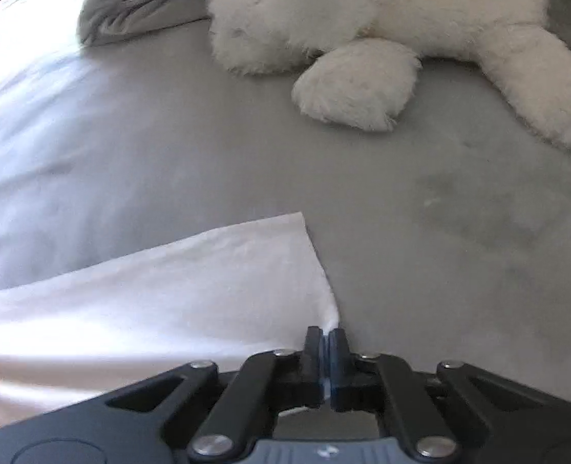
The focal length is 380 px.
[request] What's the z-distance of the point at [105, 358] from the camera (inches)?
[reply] 6.2in
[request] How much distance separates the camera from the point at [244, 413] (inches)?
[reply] 2.6in
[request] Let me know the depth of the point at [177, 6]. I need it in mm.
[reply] 369mm
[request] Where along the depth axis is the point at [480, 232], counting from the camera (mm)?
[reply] 183mm
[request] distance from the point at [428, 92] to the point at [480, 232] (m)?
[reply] 0.125m
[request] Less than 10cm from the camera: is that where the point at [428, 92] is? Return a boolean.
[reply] False
